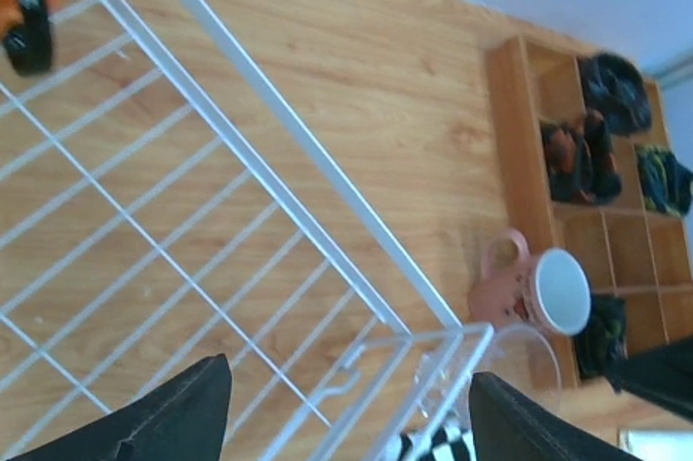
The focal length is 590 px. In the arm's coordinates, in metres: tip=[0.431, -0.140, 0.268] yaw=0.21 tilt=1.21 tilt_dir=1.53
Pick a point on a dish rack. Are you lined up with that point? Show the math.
Dish rack: at (80, 231)
Where the gripper would land if it went straight down: (123, 417)
Gap right in the image ≈ -0.041 m
Gap up in the image ≈ 0.110 m
Image right, in the arm's axes = (cos(yaw), sin(yaw)) = (cos(0.21), sin(0.21)) = (0.978, 0.208)
Image up, in the arm's axes = (-sin(yaw), cos(yaw)) = (-0.208, 0.978)
Move = gap right × image right + gap up × image up = -0.041 × (0.978, 0.208) + 0.110 × (-0.208, 0.978) = (-0.063, 0.099) m
Target = tip + move = (0.431, -0.140) + (-0.063, 0.099) = (0.368, -0.041) m
Length of the move = √((-0.063)² + 0.099²) = 0.117 m
Lined up (within 0.02 m)? 0.117 ≥ 0.02, so no
